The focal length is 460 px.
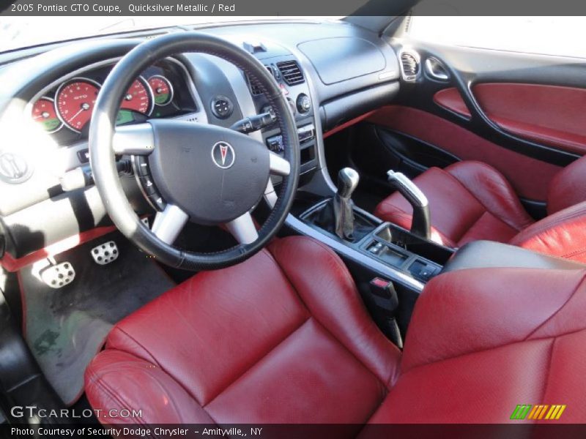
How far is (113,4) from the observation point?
1615 mm

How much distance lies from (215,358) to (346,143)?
1.80 m

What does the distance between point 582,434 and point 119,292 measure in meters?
1.50

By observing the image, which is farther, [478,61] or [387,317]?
[478,61]

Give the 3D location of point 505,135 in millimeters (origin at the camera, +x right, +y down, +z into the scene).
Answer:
(1004, -396, 2150)

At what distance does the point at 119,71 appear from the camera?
89 centimetres

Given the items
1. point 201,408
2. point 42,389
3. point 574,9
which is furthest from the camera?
point 574,9

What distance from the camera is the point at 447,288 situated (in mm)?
844

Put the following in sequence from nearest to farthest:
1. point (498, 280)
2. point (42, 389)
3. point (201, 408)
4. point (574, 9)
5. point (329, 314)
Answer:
point (498, 280) → point (201, 408) → point (329, 314) → point (42, 389) → point (574, 9)

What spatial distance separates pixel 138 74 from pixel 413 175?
181 centimetres

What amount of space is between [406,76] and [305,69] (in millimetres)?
809

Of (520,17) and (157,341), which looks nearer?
(157,341)

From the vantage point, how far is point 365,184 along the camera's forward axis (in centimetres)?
264

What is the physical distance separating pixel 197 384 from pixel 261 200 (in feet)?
2.10

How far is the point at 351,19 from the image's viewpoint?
2.45 m

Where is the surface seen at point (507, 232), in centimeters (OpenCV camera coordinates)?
(87, 5, 184)

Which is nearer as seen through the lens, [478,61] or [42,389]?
[42,389]

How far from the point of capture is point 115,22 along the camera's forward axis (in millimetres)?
1657

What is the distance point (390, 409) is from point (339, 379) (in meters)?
0.24

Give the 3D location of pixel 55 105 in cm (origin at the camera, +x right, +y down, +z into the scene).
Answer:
(-56, -27, 108)

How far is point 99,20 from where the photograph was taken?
160cm

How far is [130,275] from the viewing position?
1710 millimetres

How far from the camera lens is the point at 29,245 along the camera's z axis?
1.15 m
